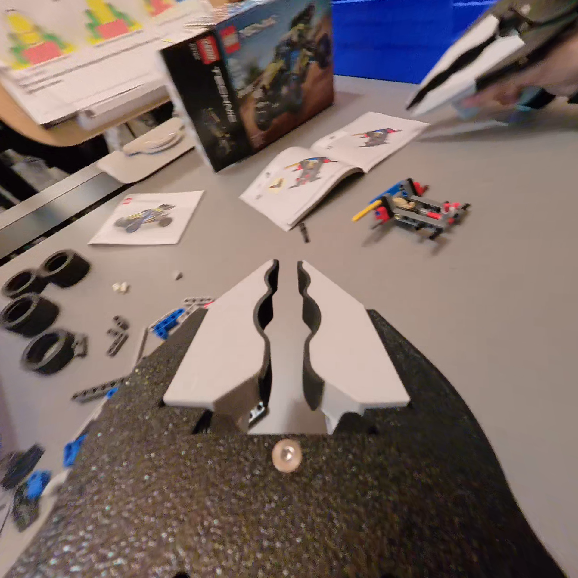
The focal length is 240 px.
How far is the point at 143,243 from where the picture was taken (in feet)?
1.00

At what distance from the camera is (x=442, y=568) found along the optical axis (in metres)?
0.04

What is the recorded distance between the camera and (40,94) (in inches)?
10.98

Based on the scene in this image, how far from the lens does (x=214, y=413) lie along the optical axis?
0.205 ft

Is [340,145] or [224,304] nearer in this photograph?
[224,304]

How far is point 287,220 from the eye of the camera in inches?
10.89

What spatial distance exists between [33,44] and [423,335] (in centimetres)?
50.5

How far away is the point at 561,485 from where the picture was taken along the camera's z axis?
12.6 cm

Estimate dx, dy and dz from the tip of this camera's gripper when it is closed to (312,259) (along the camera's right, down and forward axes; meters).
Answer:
(0.024, -0.015, 0.091)

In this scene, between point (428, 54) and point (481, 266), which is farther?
point (428, 54)

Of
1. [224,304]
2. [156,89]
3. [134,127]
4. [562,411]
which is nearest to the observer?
[224,304]

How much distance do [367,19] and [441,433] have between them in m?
0.59

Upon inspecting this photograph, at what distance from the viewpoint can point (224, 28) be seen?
274 millimetres

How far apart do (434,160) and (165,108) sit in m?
1.82

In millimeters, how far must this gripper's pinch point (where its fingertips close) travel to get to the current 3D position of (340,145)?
275

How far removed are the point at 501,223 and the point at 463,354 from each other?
0.464 ft

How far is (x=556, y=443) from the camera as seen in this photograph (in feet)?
0.45

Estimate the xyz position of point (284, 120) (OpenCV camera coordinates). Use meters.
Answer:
(-0.008, -0.266, 0.384)

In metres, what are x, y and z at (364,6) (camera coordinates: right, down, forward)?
(0.121, -0.452, 0.388)

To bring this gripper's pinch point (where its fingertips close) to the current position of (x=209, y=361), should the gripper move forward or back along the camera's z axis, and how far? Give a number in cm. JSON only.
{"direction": "back", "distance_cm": 7.8}

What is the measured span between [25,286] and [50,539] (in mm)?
357

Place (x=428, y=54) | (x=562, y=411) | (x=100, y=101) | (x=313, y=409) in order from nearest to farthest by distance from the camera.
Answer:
(x=313, y=409) < (x=562, y=411) < (x=100, y=101) < (x=428, y=54)

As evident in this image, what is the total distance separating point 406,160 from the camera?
30.4cm

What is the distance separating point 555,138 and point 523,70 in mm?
87

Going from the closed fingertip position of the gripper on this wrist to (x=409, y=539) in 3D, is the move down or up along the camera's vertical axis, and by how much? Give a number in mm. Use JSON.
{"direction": "down", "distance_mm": 55}

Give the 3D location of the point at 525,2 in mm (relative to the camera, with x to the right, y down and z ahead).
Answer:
(227, -275, 233)

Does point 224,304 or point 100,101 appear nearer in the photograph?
point 224,304
